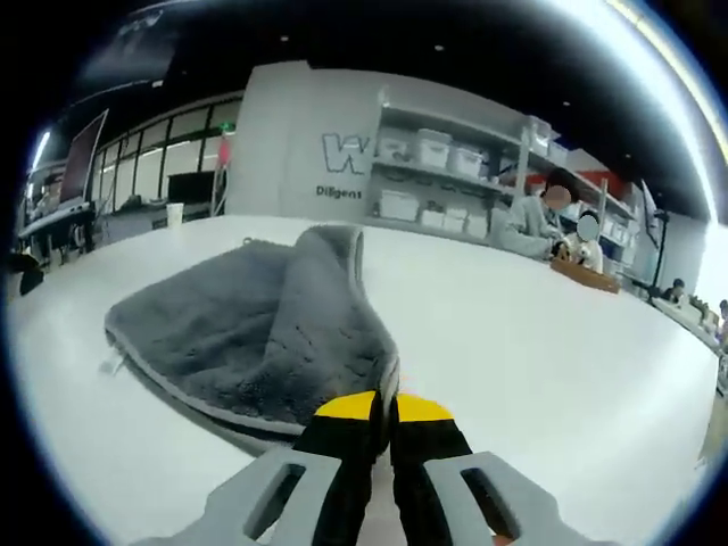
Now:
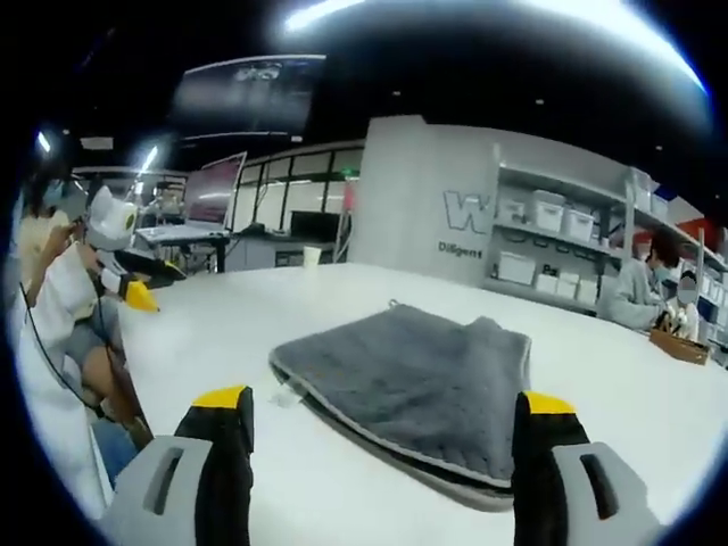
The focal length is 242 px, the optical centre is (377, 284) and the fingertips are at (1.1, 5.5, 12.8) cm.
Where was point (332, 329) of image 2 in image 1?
[169, 276]
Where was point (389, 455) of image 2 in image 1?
[203, 417]
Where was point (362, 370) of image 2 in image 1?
[186, 313]
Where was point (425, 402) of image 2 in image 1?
[252, 339]
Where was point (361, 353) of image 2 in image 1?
[190, 294]
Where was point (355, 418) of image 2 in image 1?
[165, 372]
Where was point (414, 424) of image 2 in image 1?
[231, 371]
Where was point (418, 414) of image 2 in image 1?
[241, 357]
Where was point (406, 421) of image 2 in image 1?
[223, 368]
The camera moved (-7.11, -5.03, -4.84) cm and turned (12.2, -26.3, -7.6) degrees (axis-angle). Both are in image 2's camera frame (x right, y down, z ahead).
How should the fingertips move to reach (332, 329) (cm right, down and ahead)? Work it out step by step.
In image 1: (169, 276)
Lens distortion: too large to triangulate
Estimated depth ~ 37.8 cm
Right of the camera ~ -7.2 cm
Down from the camera ~ 7.3 cm
Offset = (right, down, depth) - fingertips = (-7.2, 7.3, 37.8) - (1.1, 5.5, 12.8) = (-8.3, 1.8, 25.0) cm
If I closed now, would that point be between the fingertips? no
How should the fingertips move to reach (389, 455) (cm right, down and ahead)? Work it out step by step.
In image 1: (203, 417)
Lens distortion: too large to triangulate
Estimated depth ~ 16.3 cm
Right of the camera ~ 1.0 cm
Down from the camera ~ 14.2 cm
Offset = (right, down, depth) - fingertips = (1.0, 14.2, 16.3) - (1.1, 5.5, 12.8) = (-0.1, 8.7, 3.5) cm
If I closed now, would that point be between the fingertips? no
